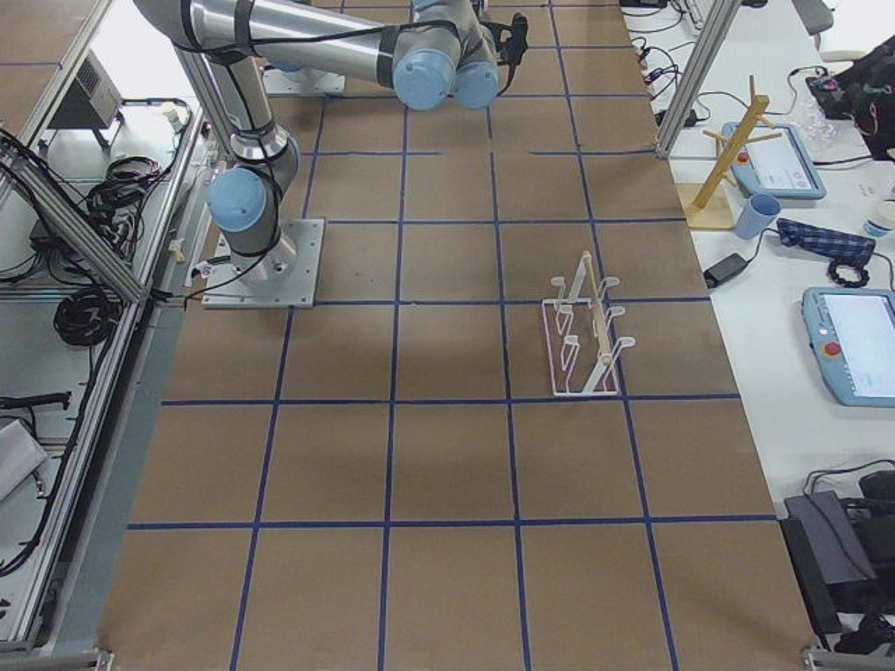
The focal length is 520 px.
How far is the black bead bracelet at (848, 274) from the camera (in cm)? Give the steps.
True size ≈ 9.5 cm
Edges: (829, 270), (868, 278)
Size in the image = √((868 − 829)² + (278 − 270)²) = 40 px
Distance = focal length × true size / size in the image = 520 × 9.5 / 40 = 123.5 cm
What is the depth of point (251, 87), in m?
0.95
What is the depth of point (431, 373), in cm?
109.1
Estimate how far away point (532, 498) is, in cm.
96.4
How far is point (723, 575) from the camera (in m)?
0.90
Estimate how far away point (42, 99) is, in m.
1.51
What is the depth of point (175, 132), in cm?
241.8
